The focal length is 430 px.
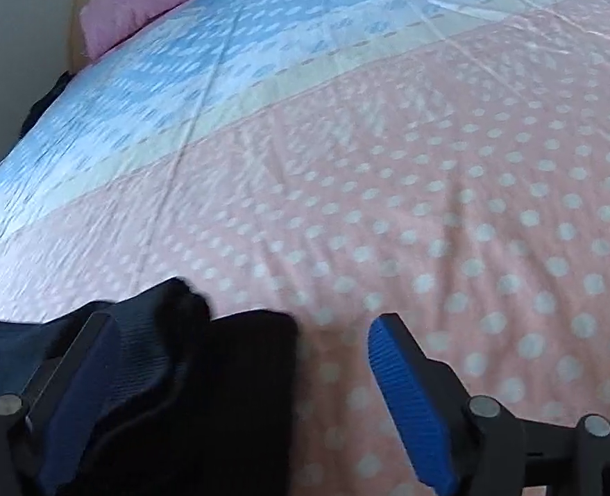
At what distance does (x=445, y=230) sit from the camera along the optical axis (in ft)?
0.69

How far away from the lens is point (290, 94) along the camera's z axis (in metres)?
0.42

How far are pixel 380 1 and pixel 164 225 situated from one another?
41.8cm

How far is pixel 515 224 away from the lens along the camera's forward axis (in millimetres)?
192

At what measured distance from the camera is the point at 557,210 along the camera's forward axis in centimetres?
18.5

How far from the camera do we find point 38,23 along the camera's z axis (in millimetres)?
1596

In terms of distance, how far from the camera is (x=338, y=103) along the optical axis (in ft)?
1.18

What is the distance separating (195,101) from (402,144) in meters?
0.35

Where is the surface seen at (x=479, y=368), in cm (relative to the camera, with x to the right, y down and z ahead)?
(7.2, 5.0, 16.1)

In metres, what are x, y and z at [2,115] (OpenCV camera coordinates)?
(-1.595, -0.683, 1.772)

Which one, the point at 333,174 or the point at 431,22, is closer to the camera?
the point at 333,174

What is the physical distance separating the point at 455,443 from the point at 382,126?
0.27 metres

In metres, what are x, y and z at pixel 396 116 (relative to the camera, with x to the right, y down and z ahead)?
(0.070, -0.096, 0.304)

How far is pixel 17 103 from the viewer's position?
6.160 ft

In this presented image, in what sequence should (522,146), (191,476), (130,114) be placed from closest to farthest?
(191,476) → (522,146) → (130,114)

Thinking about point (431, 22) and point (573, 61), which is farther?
point (431, 22)

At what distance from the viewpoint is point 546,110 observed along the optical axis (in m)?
0.23

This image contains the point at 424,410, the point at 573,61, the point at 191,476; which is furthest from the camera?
the point at 573,61

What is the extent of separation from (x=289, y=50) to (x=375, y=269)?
0.39m

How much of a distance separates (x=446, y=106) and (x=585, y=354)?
20.3cm

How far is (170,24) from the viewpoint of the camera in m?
1.07

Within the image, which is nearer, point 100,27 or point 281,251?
point 281,251

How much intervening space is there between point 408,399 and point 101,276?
0.32 m
